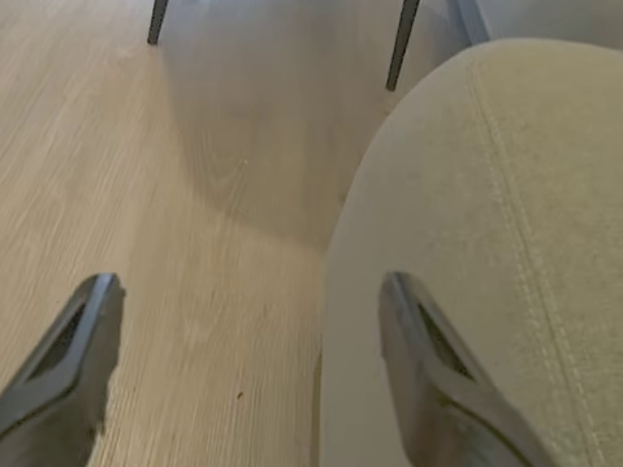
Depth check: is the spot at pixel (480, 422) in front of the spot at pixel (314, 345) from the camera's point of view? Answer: Yes
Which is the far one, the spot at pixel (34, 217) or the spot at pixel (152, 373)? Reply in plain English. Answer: The spot at pixel (34, 217) is further.
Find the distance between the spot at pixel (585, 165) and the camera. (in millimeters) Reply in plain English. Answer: The depth is 320 millimetres.
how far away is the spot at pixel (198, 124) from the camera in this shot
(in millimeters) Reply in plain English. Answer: 851 millimetres, roughly.
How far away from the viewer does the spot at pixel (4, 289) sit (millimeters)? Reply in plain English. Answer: I'd estimate 597 millimetres.
